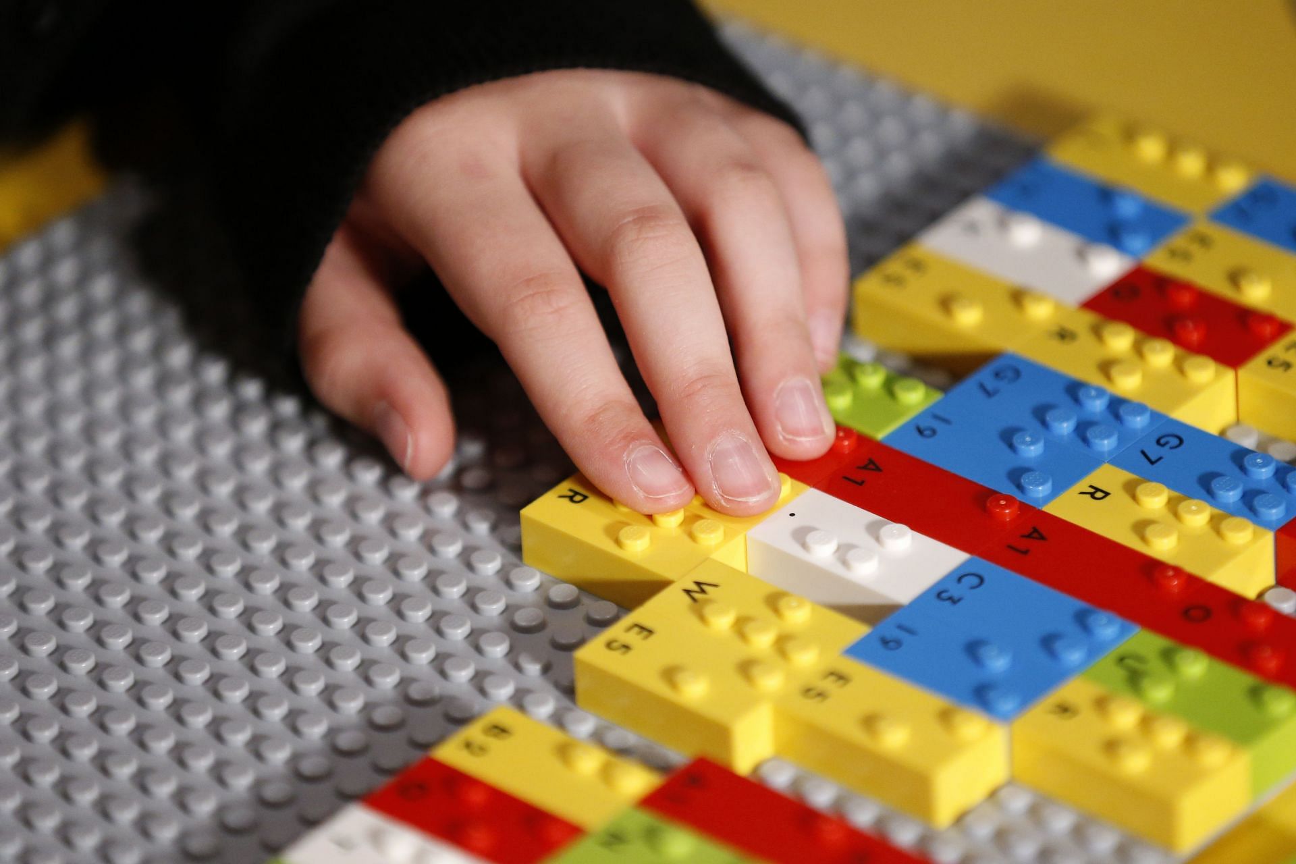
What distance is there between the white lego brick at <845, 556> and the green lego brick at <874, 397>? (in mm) 47
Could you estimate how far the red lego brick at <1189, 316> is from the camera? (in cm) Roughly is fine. 47
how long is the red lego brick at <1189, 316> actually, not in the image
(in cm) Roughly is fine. 3
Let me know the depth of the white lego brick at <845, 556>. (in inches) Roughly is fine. 17
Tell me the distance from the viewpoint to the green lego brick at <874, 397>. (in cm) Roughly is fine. 46
